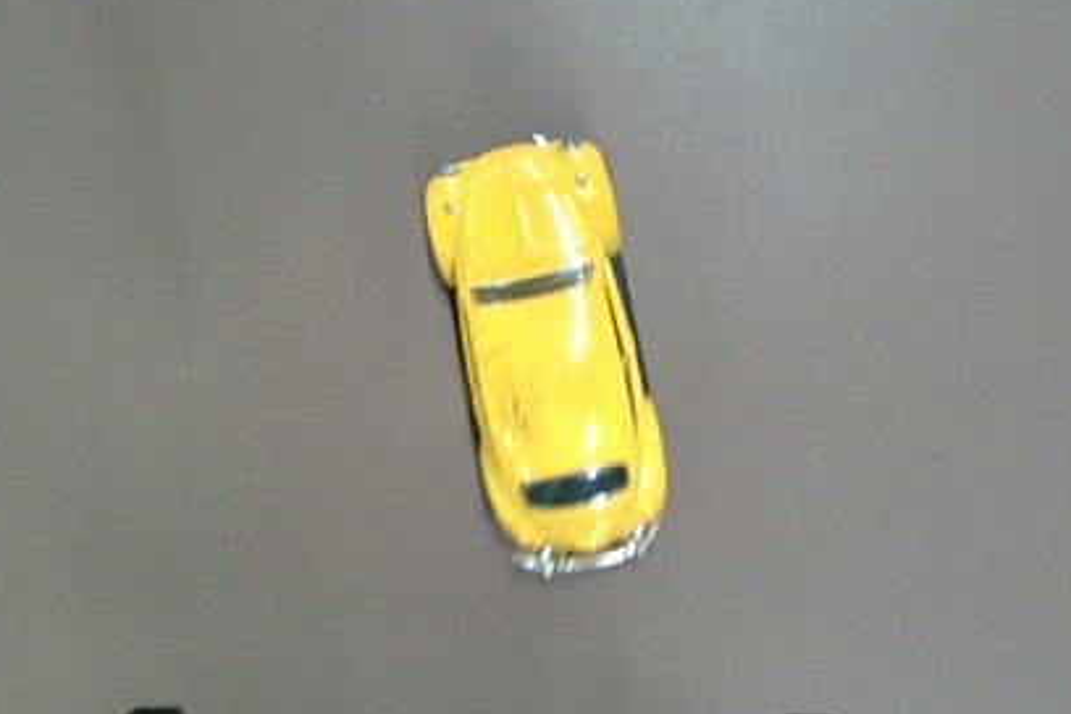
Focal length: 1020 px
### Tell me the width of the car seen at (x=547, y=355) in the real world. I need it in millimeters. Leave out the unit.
42

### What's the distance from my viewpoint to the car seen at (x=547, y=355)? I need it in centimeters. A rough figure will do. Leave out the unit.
24

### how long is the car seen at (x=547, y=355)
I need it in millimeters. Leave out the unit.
105

